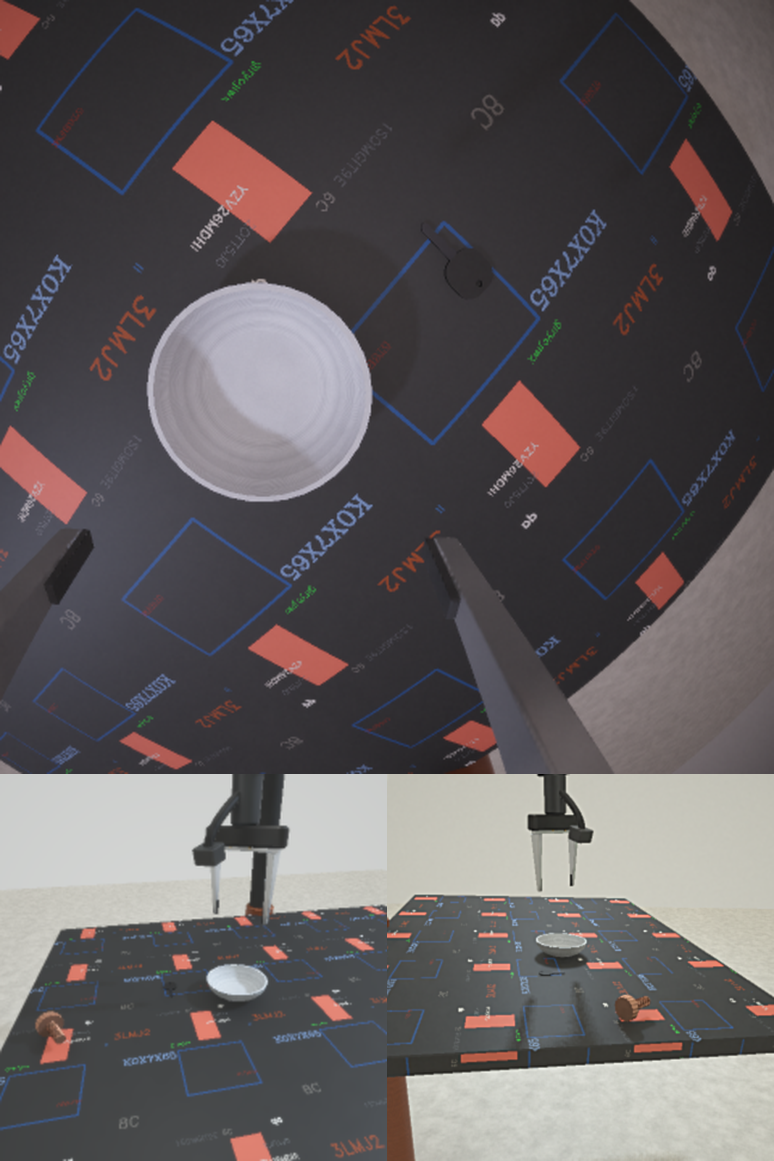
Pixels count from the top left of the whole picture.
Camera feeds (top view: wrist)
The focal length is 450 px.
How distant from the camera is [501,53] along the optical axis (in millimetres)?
215

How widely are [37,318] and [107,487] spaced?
4.44 inches

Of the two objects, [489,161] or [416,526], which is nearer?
[489,161]

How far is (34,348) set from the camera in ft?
0.675

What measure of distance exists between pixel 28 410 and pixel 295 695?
0.292m

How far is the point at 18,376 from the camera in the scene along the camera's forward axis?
20.7 cm

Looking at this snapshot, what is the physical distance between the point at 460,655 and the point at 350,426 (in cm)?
22.1

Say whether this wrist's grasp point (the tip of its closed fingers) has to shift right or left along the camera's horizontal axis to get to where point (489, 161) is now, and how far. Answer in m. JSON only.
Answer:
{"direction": "right", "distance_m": 0.095}

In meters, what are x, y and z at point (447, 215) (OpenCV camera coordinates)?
(0.035, -0.091, 0.232)

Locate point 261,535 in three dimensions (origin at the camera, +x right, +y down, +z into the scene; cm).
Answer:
(-7.4, 9.1, 25.7)

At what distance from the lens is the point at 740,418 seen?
30.9 cm

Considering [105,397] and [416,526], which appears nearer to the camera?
[105,397]

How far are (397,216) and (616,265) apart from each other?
0.472 ft

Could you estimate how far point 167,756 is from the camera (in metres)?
0.304

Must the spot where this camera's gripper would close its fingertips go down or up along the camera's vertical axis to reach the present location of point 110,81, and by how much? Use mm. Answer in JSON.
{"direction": "up", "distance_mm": 218}

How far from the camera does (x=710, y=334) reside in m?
0.283

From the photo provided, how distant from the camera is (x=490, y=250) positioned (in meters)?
0.241

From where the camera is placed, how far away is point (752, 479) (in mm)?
332

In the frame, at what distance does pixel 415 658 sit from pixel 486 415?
19.5 cm

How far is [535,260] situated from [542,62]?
0.128 meters

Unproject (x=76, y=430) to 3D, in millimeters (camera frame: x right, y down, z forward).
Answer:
(-182, 27, 222)

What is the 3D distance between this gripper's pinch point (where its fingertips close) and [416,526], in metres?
0.181

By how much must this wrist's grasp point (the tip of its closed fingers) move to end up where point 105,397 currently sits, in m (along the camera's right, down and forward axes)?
(-0.126, -0.035, 0.116)

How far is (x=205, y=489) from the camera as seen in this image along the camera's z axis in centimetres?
24.4
